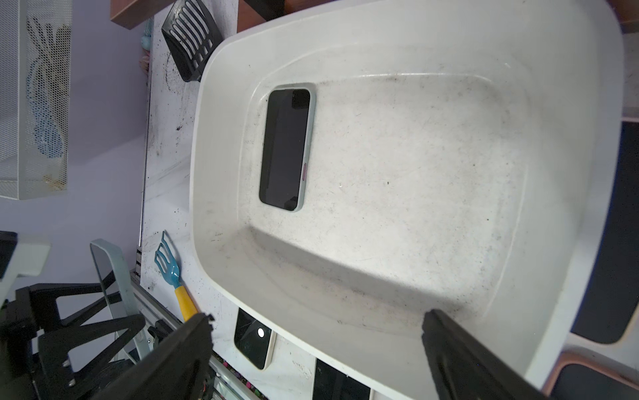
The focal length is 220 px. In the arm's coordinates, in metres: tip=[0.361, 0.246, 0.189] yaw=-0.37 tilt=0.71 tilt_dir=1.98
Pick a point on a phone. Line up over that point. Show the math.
Phone: at (291, 100)
Spot straight below the gripper: (398, 250)
Gap right in the picture ~ -0.134 m
Gap up in the picture ~ 0.174 m
Picture right, in the arm's axes = (cos(yaw), sin(yaw)) = (cos(-0.37), sin(-0.37)) = (0.932, -0.362)
Picture up, in the arm's axes = (-sin(yaw), cos(yaw)) = (0.362, 0.932)
Move = gap right * picture right + gap up * picture up = -0.134 * (0.932, -0.362) + 0.174 * (0.362, 0.932) = (-0.062, 0.211) m
Target = tip + move = (0.361, 0.246) + (-0.062, 0.211) = (0.299, 0.457) m
Distance to move = sqrt((-0.062)**2 + 0.211**2) = 0.220 m
Lined up before moving (within 0.02 m)? 0.220 >= 0.02, so no
